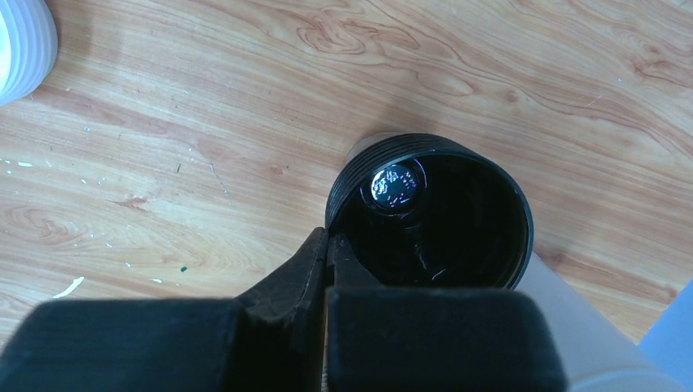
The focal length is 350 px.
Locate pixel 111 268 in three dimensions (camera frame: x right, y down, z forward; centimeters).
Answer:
(-18.9, 6.1, 28.4)

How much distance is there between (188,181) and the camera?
26.2 cm

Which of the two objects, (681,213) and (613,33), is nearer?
(613,33)

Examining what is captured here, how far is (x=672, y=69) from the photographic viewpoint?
26.2 cm

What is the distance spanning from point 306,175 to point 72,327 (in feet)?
0.779

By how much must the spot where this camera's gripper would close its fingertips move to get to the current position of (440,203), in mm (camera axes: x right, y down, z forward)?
(66, -12, 64)

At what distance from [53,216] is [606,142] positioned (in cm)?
43.6

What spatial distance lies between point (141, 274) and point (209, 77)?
0.567 feet

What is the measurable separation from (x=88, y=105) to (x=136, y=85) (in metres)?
0.037

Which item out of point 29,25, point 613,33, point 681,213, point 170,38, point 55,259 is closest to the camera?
point 29,25

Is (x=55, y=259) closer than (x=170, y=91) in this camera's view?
No

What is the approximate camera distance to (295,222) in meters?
0.282

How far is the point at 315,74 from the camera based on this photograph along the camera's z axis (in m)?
0.242

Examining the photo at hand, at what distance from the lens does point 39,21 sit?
19.7 centimetres

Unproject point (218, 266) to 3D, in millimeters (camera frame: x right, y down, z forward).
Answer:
(-104, 60, 291)

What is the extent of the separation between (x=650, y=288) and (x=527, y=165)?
203 mm

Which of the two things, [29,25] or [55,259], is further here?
[55,259]

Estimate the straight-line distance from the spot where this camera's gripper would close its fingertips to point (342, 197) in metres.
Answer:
0.018

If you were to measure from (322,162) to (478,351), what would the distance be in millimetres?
240

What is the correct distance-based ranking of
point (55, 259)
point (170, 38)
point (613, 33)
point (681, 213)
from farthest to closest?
point (681, 213)
point (55, 259)
point (613, 33)
point (170, 38)

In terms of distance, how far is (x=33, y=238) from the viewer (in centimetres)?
26.8

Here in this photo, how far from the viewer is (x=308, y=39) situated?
0.764ft

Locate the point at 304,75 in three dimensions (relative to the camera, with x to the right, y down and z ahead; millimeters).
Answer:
(-26, -82, 241)

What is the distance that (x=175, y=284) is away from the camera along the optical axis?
295 millimetres

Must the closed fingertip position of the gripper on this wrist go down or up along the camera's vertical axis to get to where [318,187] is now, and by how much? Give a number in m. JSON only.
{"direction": "up", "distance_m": 0.023}

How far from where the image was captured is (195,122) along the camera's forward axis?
0.246 metres

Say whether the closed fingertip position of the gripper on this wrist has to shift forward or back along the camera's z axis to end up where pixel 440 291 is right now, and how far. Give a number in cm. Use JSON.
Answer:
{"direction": "back", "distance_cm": 11.5}
